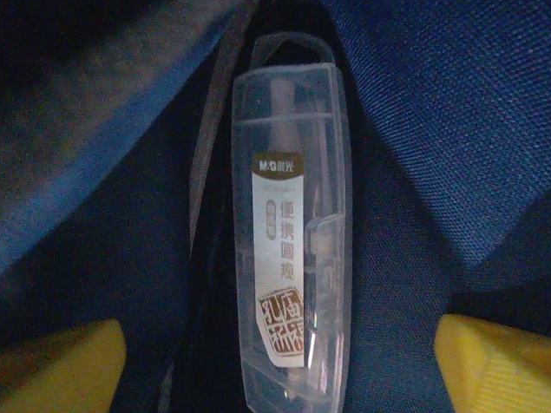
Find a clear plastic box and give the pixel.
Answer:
(293, 232)

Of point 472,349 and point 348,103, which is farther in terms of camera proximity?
point 348,103

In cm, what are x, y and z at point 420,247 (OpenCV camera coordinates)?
(4.5, 1.3, 10.4)

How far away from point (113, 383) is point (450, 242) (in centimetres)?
10.1

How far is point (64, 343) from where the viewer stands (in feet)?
0.252

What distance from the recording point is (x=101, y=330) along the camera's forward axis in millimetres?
84

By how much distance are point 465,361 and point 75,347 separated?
3.56 inches

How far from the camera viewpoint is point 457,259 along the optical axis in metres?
0.098

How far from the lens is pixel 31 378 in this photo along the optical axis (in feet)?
0.206

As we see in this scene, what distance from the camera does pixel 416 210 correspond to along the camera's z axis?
0.102 meters

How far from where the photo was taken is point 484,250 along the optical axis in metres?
0.092

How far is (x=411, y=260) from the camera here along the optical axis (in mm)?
106

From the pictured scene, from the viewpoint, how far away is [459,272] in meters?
0.098

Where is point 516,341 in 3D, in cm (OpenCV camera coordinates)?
(5.3, 2.9, 7.3)
